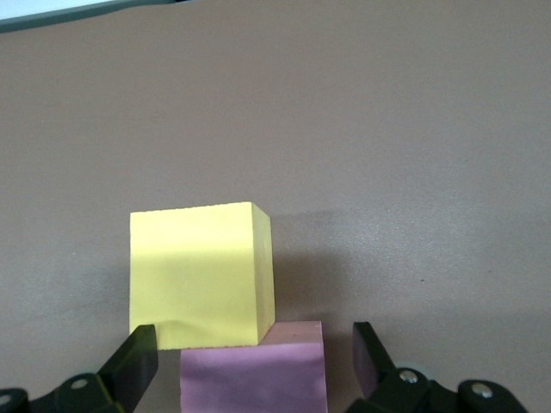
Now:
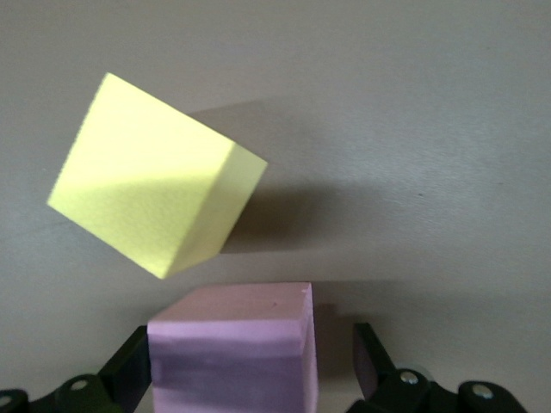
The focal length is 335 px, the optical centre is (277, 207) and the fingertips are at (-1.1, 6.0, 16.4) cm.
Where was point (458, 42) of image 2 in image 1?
[442, 154]
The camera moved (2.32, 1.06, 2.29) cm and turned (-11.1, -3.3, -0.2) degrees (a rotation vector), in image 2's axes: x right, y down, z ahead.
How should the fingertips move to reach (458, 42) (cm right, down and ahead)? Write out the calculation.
Same point in image 1: (442, 154)
Lens distortion: small
Corrected for the turn = (442, 154) rotated by (11.1, 3.3, 0.2) degrees = (477, 82)
Parallax in y = 82 - 42 = 40 px
Pixels from centre = 82 - 207 = -125 px
Depth = (focal length * move down - pixels from centre * move ahead) / parallax = (335 * 1.06 - (-125) * 2.29) / 40 = (355.1 - (-286.25)) / 40 = 641.35 / 40 = 16.0 cm
Right of the camera ≈ 8.8 cm
Down from the camera ≈ -8.0 cm
From the fingertips = (right, down, depth) - fingertips = (8.8, -8.0, 16.0) - (-1.1, 6.0, 16.4) = (9.9, -14.0, -0.4) cm
Between the fingers? no
